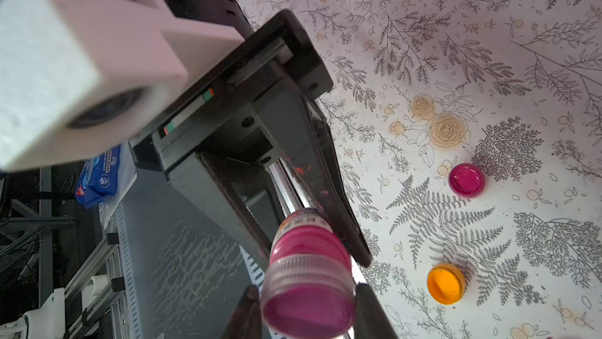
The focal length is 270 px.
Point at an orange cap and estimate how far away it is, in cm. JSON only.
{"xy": [445, 281], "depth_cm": 27.8}
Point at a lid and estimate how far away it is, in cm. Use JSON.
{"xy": [306, 298], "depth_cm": 8.4}
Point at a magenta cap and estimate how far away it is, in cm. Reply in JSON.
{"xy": [467, 177], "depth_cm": 27.0}
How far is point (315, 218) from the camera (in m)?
0.110
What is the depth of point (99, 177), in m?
0.734
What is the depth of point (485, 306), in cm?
26.6
